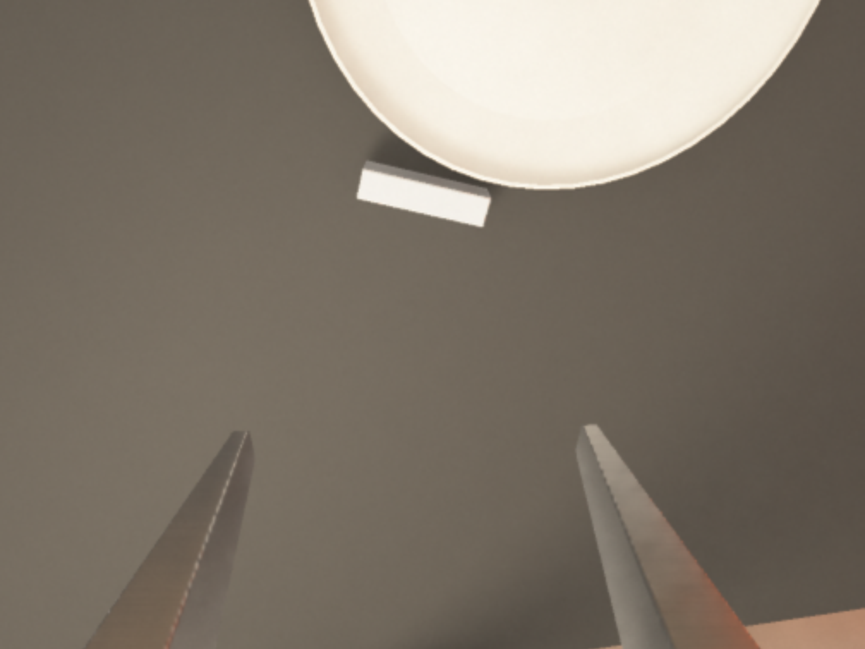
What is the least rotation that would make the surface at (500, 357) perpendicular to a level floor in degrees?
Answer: 90
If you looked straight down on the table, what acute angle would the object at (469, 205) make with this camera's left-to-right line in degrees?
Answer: 14
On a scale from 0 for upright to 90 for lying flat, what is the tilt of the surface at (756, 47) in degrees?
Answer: 67
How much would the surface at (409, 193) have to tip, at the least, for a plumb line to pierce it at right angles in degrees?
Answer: 0
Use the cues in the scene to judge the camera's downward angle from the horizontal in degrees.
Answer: 62
